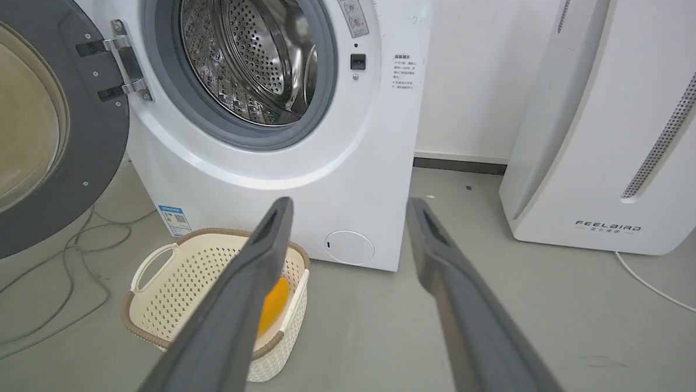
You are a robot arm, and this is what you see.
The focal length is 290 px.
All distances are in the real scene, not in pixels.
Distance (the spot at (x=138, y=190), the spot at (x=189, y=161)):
23.5 inches
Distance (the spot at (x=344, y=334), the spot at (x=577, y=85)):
26.0 inches
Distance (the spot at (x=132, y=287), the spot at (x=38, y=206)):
7.8 inches
